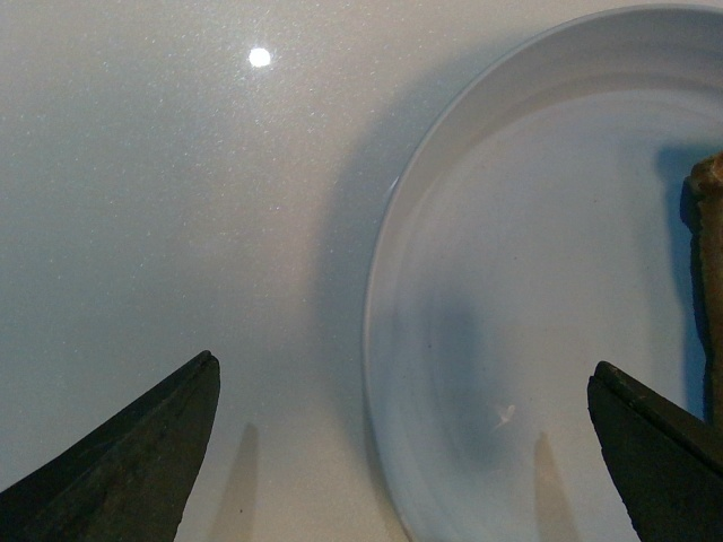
Operator question: is the plate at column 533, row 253 to the gripper's left in this view? True or false? -> False
What is the depth value of the plate? -> Approximately 0.144 meters
how far is the plate off the gripper line vertically in the hand cam -> 0.004 meters up
